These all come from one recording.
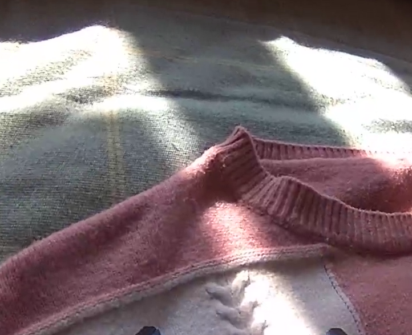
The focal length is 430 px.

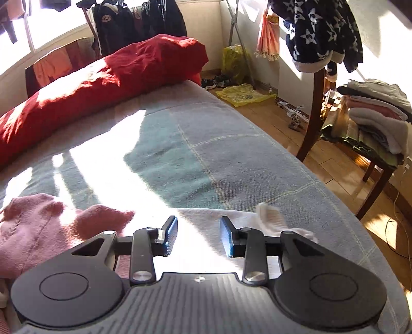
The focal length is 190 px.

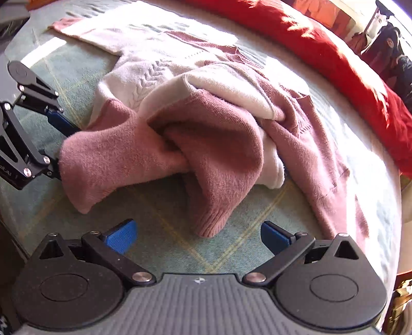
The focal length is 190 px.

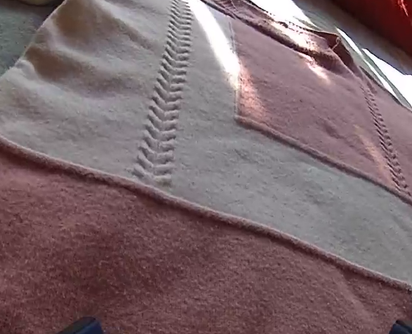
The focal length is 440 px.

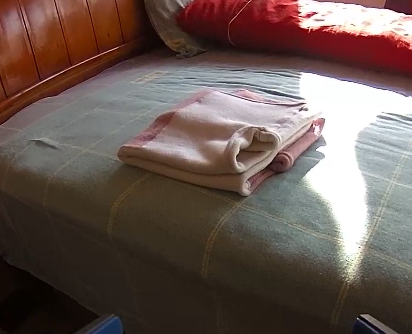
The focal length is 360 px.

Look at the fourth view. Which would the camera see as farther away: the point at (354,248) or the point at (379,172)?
point at (379,172)
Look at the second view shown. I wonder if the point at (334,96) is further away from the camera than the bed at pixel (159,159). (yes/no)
yes
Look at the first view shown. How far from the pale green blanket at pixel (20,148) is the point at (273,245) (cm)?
14.3
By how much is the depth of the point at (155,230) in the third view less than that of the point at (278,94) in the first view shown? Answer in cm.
11.8
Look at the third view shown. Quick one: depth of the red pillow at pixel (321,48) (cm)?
45.3
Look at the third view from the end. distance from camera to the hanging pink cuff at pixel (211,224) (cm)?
16.9
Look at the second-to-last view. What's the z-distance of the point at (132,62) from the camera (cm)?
30.2
